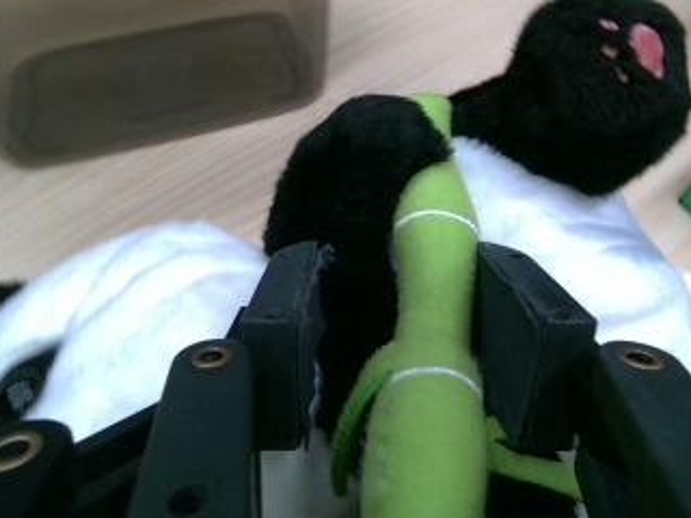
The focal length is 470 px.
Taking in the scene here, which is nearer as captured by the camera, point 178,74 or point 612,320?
point 612,320

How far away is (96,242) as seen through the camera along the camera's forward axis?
0.240m

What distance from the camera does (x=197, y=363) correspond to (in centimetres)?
6.8

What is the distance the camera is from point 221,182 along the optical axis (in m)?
0.261

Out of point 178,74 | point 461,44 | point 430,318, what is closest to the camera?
point 430,318

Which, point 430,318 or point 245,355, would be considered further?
point 430,318

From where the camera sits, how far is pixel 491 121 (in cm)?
14.7

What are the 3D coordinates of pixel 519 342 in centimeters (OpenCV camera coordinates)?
(2.9, 1.4, 7.8)

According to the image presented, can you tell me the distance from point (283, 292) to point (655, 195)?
9.84 inches

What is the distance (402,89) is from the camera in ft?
1.001

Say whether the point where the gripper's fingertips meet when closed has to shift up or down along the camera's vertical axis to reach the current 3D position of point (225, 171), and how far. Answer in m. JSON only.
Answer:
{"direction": "up", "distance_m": 0.057}

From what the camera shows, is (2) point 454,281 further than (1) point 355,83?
No

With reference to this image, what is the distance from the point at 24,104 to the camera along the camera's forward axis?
23.6 cm

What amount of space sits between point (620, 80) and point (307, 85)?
0.646 feet

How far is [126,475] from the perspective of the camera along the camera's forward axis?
63 mm

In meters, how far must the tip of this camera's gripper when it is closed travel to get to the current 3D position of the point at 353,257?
0.024

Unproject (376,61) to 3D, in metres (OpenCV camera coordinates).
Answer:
(0.022, -0.136, 0.322)

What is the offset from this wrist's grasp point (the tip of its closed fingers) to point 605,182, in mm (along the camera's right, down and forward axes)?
(65, -30, 24)

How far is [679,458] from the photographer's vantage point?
1.92 inches

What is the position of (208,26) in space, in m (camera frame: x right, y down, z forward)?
(-0.068, -0.115, 0.233)

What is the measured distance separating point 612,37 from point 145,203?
0.732ft

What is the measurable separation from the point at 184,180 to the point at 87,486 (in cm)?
22.3

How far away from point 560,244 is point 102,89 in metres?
0.232

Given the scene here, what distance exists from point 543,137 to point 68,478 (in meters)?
0.135

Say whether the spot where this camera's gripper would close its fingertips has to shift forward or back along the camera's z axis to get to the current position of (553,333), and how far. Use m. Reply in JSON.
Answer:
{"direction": "back", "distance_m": 0.043}

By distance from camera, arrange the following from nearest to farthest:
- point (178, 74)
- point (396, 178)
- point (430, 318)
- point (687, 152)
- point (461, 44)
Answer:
point (430, 318) < point (396, 178) < point (178, 74) < point (687, 152) < point (461, 44)

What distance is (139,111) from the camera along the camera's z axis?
258mm
